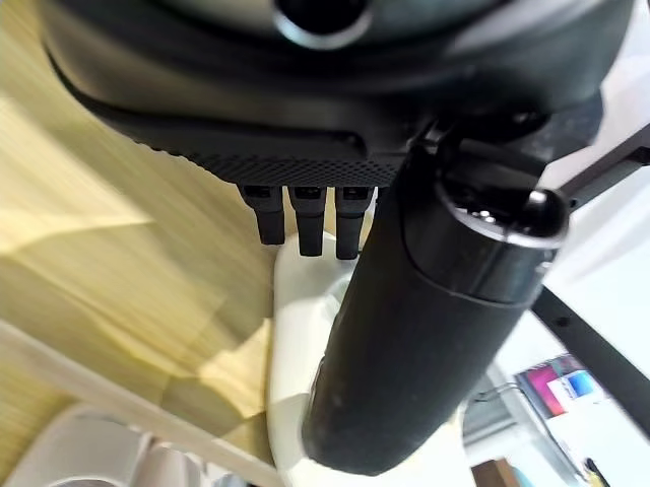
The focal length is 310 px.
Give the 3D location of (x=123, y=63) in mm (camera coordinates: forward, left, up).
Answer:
(43, 30, 27)

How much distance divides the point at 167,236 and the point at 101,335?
0.08 m

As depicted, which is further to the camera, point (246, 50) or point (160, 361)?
point (160, 361)

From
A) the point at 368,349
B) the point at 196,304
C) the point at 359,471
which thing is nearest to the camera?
the point at 368,349

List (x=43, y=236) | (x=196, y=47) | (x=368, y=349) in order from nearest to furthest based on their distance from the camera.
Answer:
(x=196, y=47)
(x=368, y=349)
(x=43, y=236)

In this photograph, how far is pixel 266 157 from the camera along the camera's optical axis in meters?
0.06

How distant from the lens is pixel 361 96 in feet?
0.15

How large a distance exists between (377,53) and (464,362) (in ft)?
0.19

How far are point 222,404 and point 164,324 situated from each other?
49mm

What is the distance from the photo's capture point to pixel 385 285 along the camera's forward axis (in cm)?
6.1

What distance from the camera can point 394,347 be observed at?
0.07 metres

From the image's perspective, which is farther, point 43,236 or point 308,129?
point 43,236

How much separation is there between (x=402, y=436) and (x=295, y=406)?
3.54 inches

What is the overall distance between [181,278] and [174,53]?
6.34 inches

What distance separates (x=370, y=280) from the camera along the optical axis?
6.5 centimetres

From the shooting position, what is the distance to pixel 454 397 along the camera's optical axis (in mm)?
72

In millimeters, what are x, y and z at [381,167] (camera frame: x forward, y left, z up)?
(67, -9, 19)

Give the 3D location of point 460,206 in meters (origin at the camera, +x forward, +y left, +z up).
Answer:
(0.050, -0.019, 0.008)

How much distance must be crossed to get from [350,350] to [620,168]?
1.546 ft

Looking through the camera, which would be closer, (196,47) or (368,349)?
(196,47)

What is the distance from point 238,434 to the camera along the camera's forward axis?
0.484 feet

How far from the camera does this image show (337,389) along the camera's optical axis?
84 millimetres

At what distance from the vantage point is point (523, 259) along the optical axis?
0.160 feet
